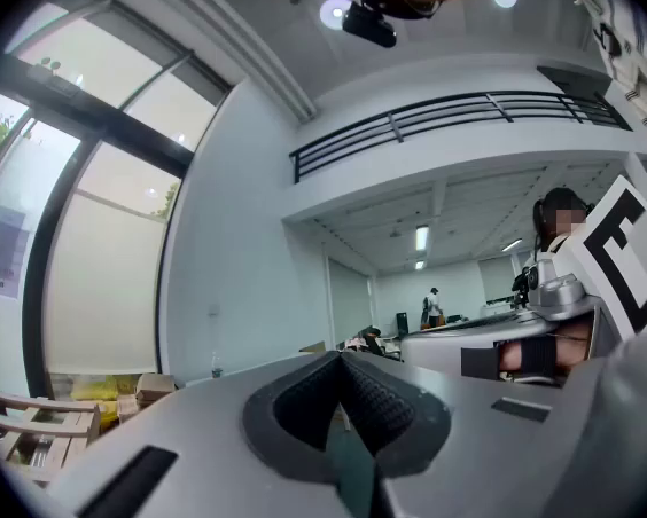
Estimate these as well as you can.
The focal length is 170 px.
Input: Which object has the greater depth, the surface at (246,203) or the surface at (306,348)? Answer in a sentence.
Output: Of the surface at (246,203) and the surface at (306,348), the one farther from the camera is the surface at (306,348).
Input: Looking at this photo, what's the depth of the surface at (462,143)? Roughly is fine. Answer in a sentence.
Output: In camera coordinates, the surface at (462,143) has a depth of 4 ft.
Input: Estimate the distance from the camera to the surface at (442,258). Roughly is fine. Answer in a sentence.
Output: The camera sees the surface at (442,258) at a depth of 17 ft.
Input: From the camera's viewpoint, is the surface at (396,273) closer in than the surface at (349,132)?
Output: nope
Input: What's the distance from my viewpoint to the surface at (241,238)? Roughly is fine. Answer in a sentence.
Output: From the lens, the surface at (241,238) is about 5 ft away.
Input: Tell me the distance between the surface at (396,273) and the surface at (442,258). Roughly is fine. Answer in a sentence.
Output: The vector from the surface at (396,273) to the surface at (442,258) has a length of 6 ft.
